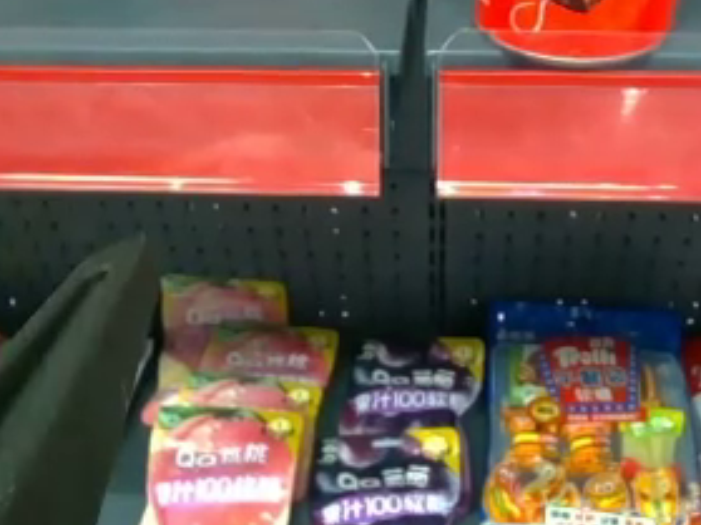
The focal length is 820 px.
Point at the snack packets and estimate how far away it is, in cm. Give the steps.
Position in the image: (596, 443)
Edges: (492, 434), (695, 446)
Size in pixels = √((695 − 492)² + (446 − 434)²) = 203 px
Real size ≈ 15.1 cm
Depth = focal length × real size ÷ size in pixels = 820 × 15.1 ÷ 203 = 61.0 cm
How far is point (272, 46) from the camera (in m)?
0.255
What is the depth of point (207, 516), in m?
0.577
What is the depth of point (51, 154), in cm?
26.8
